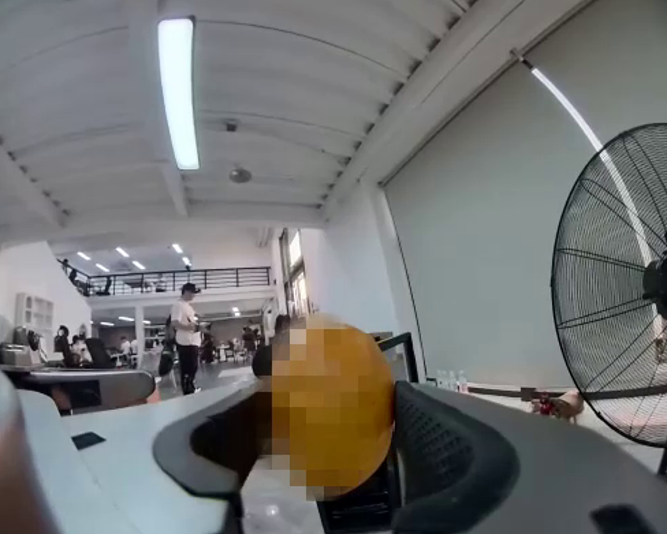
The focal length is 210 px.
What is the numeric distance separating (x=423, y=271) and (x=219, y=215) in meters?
2.583

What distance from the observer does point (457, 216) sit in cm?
152.4

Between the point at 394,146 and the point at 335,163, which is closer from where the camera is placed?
the point at 394,146

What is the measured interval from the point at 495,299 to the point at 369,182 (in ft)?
5.787

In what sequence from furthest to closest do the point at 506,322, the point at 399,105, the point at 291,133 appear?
1. the point at 291,133
2. the point at 399,105
3. the point at 506,322

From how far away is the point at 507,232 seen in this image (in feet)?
3.825

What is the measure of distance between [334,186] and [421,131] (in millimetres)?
1374

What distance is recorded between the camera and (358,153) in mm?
2196

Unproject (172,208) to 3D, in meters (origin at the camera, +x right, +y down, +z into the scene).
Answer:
(-2.096, -0.806, 2.281)

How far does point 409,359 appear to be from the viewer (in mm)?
1033

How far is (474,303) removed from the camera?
1.398 metres

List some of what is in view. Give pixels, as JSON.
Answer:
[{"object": "orange", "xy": [331, 404]}]

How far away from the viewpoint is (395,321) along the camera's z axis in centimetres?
186.2

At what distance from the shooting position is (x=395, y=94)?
1.582 m

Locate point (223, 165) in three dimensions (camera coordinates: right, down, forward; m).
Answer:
(-1.205, -1.136, 2.028)

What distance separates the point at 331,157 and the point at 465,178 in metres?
1.468

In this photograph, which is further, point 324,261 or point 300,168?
point 324,261

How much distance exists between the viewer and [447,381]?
1.536 metres
